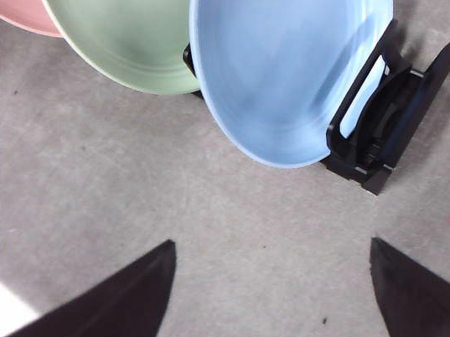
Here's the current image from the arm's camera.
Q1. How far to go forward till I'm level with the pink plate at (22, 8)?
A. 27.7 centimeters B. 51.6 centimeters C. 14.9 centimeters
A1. A

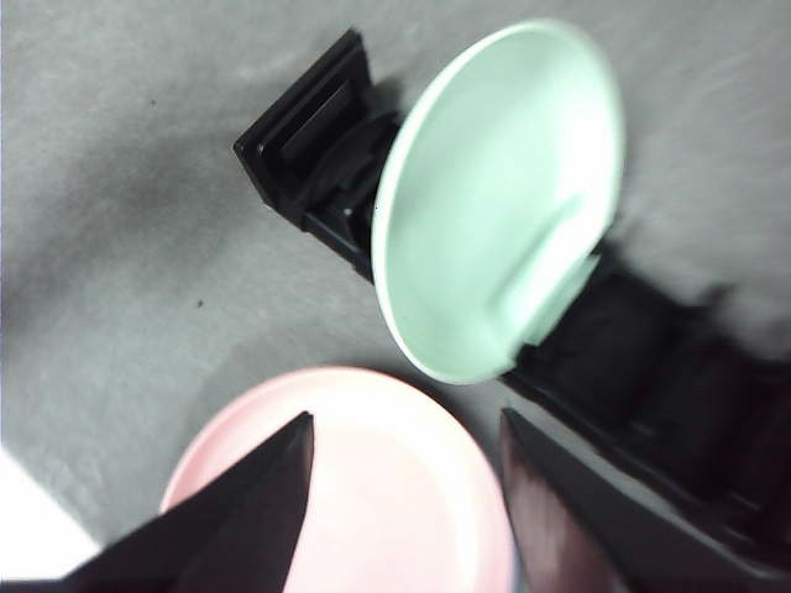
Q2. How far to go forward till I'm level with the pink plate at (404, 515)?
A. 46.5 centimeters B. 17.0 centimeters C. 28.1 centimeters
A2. B

